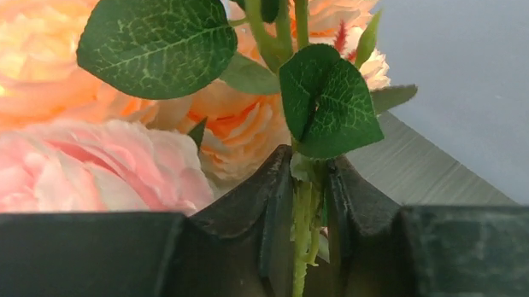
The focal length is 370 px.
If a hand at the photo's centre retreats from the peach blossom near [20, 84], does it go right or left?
right
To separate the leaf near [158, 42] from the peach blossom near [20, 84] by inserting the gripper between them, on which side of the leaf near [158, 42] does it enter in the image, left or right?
left
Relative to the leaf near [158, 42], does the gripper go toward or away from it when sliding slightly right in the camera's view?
away from
